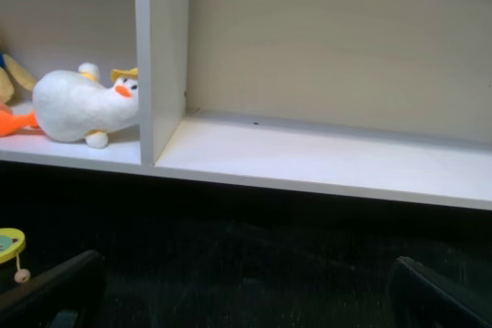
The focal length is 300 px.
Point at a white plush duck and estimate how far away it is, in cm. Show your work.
Position in the image: (83, 110)
Edges: (57, 140), (65, 71)
Size in the image = sqrt((65 - 57)**2 + (140 - 71)**2) = 69 px
Physical size ~ 7.4 cm
Distance from the camera = focal length * physical size / size in the image = 300 * 7.4 / 69 = 32.2 cm
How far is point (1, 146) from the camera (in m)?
0.297
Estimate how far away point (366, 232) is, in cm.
37.7
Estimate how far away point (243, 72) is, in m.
0.449
